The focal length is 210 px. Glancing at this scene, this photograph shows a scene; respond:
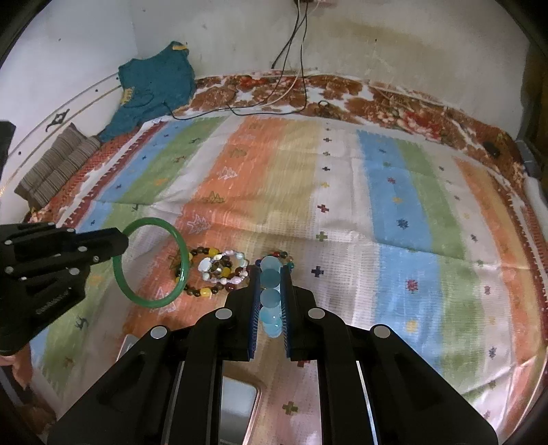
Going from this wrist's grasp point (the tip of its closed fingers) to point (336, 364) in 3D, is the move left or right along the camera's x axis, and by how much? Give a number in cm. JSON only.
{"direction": "right", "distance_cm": 1.7}

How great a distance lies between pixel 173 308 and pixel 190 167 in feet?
0.985

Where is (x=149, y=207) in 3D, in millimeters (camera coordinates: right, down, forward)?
(-229, -30, 339)

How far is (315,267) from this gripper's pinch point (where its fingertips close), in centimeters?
14.9

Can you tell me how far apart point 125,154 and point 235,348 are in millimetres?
664

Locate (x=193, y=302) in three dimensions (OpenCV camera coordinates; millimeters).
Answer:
(-102, 100, 242)

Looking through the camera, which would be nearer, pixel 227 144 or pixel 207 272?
pixel 207 272

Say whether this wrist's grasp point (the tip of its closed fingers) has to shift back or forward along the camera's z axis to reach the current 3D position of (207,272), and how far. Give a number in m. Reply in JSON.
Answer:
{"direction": "forward", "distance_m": 0.136}

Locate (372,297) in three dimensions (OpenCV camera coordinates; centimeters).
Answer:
(12.5, 9.3, 23.4)

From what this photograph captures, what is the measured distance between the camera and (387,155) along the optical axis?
0.436 metres

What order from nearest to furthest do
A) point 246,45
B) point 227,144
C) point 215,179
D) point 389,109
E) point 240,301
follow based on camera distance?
1. point 240,301
2. point 215,179
3. point 227,144
4. point 389,109
5. point 246,45

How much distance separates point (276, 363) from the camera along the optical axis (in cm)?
19.3

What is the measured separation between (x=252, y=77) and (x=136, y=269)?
86.7cm

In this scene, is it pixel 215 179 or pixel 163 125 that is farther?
pixel 163 125

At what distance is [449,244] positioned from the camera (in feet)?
0.896

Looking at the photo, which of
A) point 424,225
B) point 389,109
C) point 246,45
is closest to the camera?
point 424,225

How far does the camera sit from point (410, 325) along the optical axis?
0.204 metres

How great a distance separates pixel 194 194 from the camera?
1.196 ft

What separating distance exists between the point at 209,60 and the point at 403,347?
3.755 ft

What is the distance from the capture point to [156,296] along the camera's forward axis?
23.9 centimetres

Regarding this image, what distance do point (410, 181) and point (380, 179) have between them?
7.6 cm

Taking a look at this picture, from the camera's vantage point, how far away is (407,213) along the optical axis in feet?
1.047

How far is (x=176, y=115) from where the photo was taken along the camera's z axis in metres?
0.643

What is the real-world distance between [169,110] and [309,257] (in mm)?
769

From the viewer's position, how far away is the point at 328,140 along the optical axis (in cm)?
46.8

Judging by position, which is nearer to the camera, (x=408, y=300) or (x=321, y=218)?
(x=408, y=300)

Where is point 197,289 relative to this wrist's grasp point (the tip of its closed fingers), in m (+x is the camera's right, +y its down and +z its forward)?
(-0.101, 0.049, 0.125)
